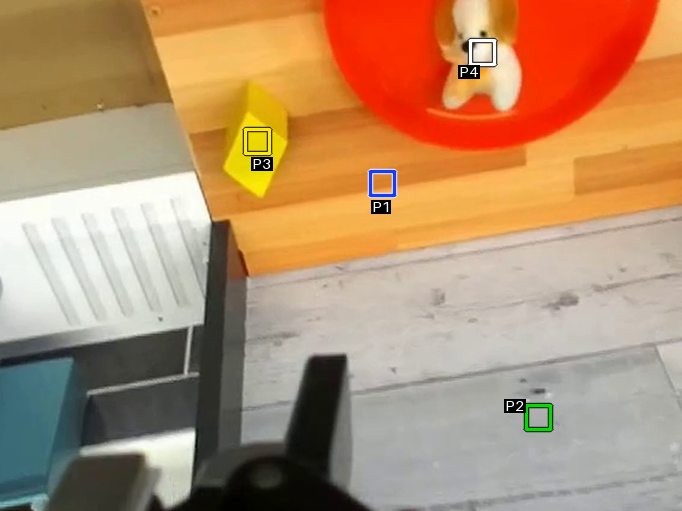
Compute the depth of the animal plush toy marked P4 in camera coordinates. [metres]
0.452 m.

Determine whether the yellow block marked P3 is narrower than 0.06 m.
Yes.

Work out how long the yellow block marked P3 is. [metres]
0.056 m.

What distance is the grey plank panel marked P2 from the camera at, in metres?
0.462 m.

